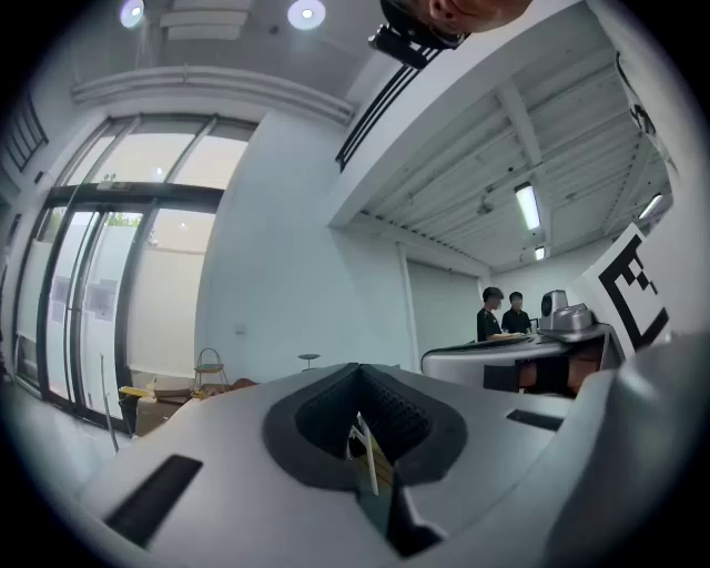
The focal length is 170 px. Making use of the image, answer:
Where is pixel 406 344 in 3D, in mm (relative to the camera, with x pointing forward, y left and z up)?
(2091, -648, -833)

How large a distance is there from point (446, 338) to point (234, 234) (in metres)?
3.60

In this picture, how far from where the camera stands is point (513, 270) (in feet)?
13.05

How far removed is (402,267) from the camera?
242.3 centimetres

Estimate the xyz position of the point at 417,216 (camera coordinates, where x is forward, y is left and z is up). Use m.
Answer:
(2.271, -0.873, 0.942)

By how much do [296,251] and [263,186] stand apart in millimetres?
860

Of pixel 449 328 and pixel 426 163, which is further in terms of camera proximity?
pixel 449 328

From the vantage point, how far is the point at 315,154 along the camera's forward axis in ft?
6.89

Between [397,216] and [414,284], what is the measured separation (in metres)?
1.18

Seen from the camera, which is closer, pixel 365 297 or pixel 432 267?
pixel 365 297

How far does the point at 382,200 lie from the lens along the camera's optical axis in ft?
6.40

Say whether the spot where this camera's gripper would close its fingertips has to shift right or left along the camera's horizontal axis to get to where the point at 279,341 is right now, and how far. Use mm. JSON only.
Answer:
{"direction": "left", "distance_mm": 687}

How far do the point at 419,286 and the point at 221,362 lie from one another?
9.482ft

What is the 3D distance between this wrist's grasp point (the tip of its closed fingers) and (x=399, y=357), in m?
2.15

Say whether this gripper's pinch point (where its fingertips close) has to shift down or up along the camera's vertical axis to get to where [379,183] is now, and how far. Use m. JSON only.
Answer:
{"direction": "up", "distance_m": 0.922}

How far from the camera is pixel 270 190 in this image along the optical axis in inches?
63.04

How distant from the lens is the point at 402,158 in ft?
3.58

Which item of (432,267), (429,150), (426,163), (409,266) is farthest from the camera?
(432,267)

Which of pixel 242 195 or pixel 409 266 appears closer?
pixel 242 195

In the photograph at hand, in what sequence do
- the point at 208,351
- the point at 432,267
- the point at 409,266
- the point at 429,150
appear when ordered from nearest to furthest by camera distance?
the point at 208,351
the point at 429,150
the point at 409,266
the point at 432,267

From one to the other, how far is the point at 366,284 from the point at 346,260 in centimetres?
37.5

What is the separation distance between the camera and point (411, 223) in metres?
2.43

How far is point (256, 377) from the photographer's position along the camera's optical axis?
115.0 cm

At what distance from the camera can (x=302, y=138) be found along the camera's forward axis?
2058 millimetres

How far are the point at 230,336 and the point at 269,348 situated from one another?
336mm

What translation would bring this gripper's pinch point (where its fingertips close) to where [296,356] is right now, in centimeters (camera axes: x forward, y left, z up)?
(126.5, 55.0, -61.8)

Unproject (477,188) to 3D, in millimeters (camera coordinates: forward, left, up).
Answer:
(1631, -1464, 1144)
